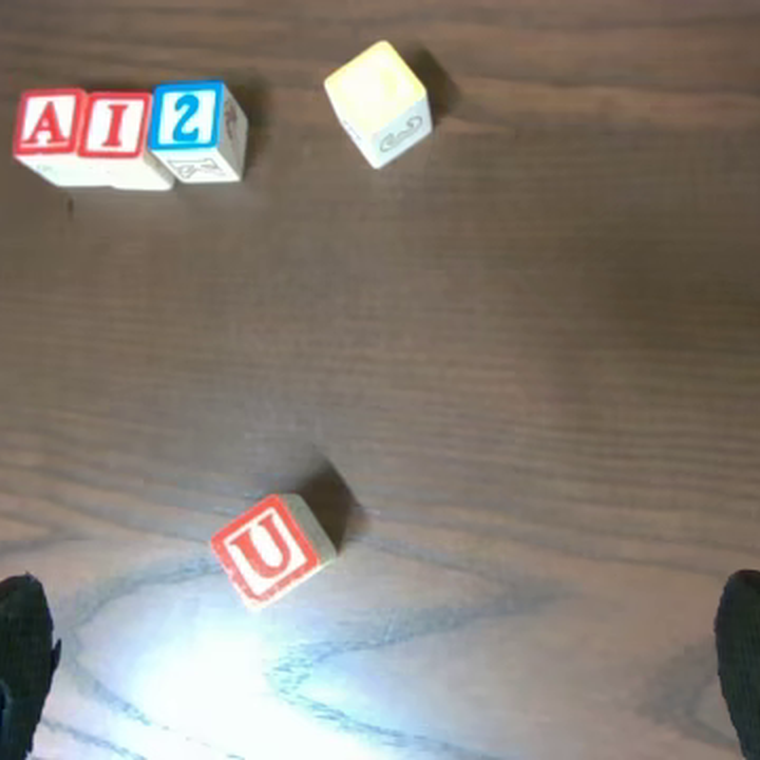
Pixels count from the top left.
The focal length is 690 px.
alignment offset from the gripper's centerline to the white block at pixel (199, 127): 7cm to the left and 5cm up
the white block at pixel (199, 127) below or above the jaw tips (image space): above
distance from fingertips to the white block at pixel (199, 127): 23cm
